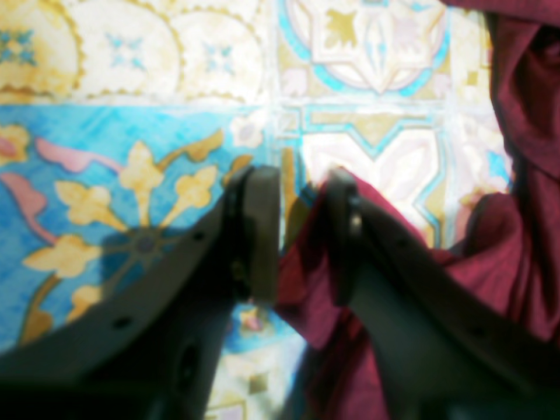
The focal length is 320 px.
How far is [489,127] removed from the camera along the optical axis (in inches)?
5.83

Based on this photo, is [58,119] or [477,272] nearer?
[58,119]

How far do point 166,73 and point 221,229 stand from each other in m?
0.054

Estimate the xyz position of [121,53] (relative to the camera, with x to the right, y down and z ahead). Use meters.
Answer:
(-0.047, -0.047, 0.097)

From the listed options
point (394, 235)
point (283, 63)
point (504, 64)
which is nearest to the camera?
point (394, 235)

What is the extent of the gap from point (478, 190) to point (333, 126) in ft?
0.275

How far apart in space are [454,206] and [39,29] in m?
0.165

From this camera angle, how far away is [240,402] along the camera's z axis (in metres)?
0.123

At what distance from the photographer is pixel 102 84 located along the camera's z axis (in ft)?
0.318

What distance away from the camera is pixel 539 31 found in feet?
0.481

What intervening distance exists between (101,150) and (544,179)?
0.190 m

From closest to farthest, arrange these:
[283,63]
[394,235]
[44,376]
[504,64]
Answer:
1. [44,376]
2. [394,235]
3. [283,63]
4. [504,64]

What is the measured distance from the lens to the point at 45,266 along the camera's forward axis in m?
0.098

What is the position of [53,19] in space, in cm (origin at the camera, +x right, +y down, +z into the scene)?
(-6.3, -5.3, 9.1)

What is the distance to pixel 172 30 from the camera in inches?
3.98

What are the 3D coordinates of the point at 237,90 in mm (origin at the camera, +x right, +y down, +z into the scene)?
(-14, -41, 109)

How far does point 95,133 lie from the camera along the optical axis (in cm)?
9.8

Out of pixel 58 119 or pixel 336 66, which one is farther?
pixel 336 66

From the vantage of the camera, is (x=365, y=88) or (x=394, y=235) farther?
(x=365, y=88)

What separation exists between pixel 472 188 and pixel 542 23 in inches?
3.20

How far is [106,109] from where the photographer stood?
0.098 meters

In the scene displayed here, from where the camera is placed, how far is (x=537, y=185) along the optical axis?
149 mm

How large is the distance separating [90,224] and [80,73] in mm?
44
